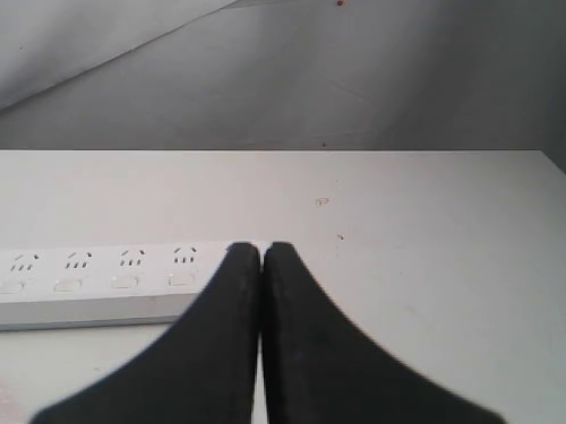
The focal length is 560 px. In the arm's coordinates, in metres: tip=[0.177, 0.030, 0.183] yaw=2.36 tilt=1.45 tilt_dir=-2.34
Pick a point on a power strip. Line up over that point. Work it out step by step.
Power strip: pixel (79, 286)
Where the gripper would land: below the picture
Gap right in the picture ≈ -0.130 m
Gap up in the picture ≈ 0.226 m
Picture right, in the arm's axes = (cos(yaw), sin(yaw)) = (cos(2.36), sin(2.36)) = (-0.710, 0.704)
Picture up, in the arm's axes = (-sin(yaw), cos(yaw)) = (-0.704, -0.710)
Move = gap right × picture right + gap up × picture up = -0.130 × (-0.710, 0.704) + 0.226 × (-0.704, -0.710) = (-0.067, -0.252) m
New position = tip + move = (0.177, 0.030) + (-0.067, -0.252) = (0.110, -0.222) m
Length of the move = √((-0.067)² + (-0.252)²) = 0.261 m
Lined up before the move (within 0.02 m)? 0.261 ≥ 0.02, so no
